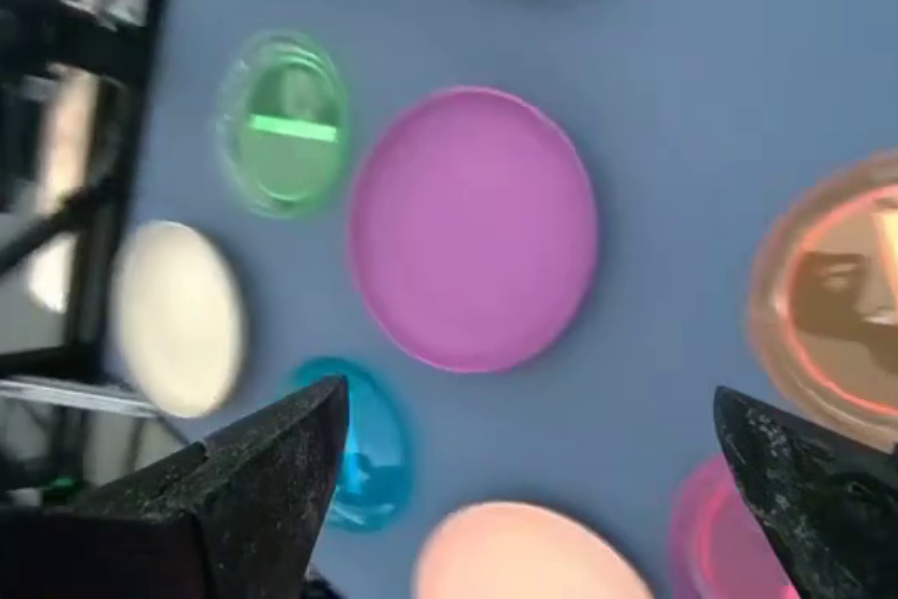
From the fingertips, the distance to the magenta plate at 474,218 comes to 28.8 cm.
